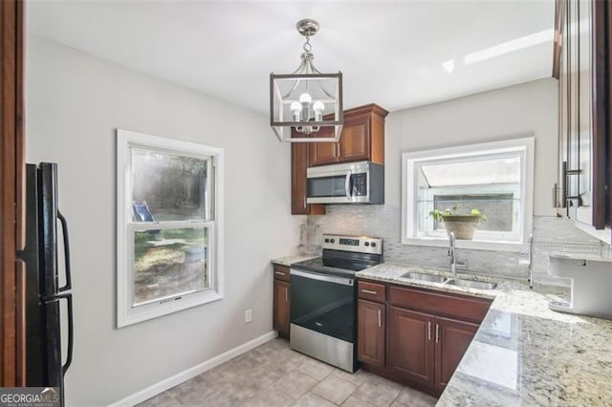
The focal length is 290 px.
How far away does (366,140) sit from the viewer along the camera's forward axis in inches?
117

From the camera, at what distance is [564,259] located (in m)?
1.59

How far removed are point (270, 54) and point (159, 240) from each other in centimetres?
171

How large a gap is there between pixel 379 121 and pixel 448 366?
230 cm

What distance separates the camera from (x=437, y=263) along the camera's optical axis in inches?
110

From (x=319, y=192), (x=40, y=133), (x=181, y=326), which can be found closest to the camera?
(x=40, y=133)

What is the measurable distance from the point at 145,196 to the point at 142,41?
113 centimetres

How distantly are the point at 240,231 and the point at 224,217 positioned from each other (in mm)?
256

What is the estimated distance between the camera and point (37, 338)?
44.1 inches

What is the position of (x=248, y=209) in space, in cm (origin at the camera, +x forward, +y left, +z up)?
(308, 62, -7)

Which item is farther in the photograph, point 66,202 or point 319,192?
point 319,192

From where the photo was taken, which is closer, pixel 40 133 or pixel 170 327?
pixel 40 133

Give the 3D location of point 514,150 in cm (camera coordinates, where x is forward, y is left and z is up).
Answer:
(248, -180, 46)

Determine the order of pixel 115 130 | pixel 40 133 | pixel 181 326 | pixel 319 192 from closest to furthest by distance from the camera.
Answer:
pixel 40 133, pixel 115 130, pixel 181 326, pixel 319 192

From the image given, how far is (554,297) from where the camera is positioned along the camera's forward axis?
195 centimetres

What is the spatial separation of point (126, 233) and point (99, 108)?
910 millimetres

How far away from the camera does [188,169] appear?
2637 mm

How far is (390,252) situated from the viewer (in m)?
3.10

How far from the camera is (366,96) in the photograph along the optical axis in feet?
8.89

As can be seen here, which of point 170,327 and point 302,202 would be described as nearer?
point 170,327

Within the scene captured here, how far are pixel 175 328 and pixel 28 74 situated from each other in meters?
2.05

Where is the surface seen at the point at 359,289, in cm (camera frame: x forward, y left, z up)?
(262, -48, -79)

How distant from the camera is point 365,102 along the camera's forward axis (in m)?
2.89
